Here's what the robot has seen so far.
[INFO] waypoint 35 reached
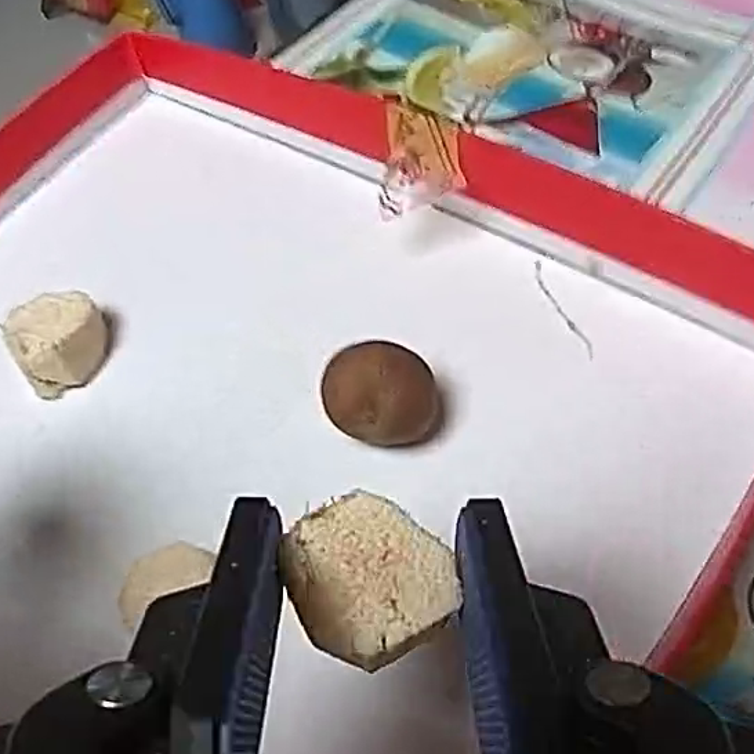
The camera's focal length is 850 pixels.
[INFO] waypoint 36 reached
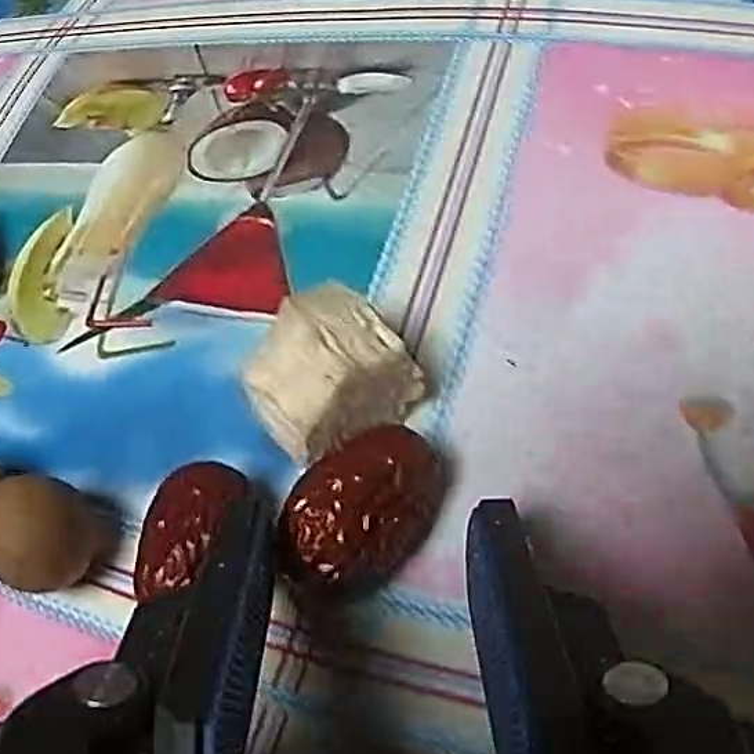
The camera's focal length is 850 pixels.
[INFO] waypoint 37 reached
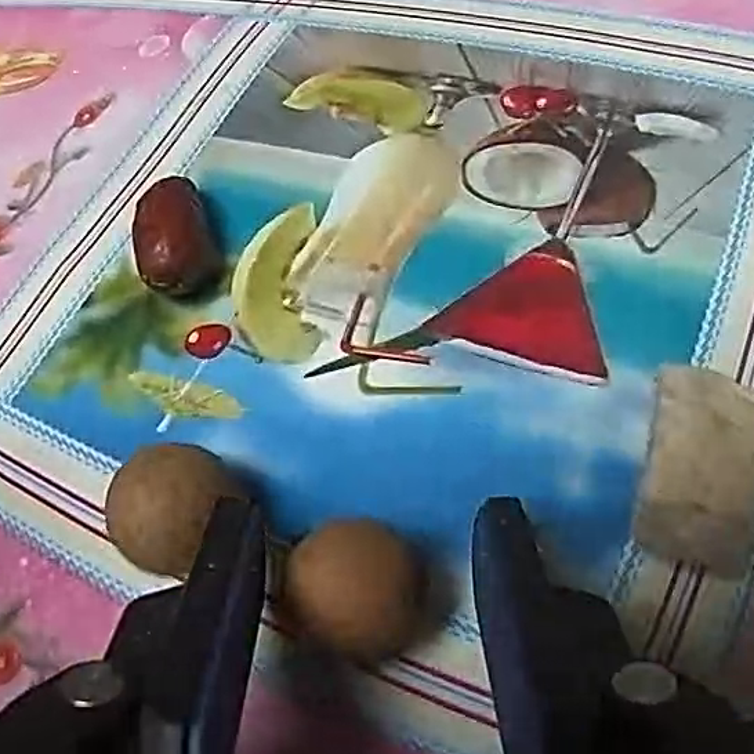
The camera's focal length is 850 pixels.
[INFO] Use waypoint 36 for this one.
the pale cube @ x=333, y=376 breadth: 0.025 meters
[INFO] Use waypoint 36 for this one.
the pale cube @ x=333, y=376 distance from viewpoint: 0.126 meters
